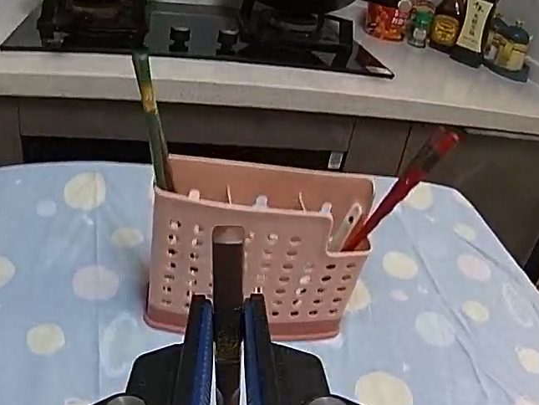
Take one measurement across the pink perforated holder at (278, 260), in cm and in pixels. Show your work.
Physical span ≈ 17.8 cm
Opposite edges: (151, 241), (366, 259)
Apparent span = √((366 − 151)² + (259 − 241)²) = 216 px
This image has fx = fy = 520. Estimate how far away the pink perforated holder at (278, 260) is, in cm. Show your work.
Distance from the camera = focal length × physical span ÷ apparent span = 520 × 17.8 ÷ 216 = 42.9 cm
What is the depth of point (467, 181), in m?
1.025
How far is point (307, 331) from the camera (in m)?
0.458
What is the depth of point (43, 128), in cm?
83.5
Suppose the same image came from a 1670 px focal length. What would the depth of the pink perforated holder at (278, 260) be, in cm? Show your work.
Distance from the camera = focal length × physical span ÷ apparent span = 1670 × 17.8 ÷ 216 = 137.6 cm
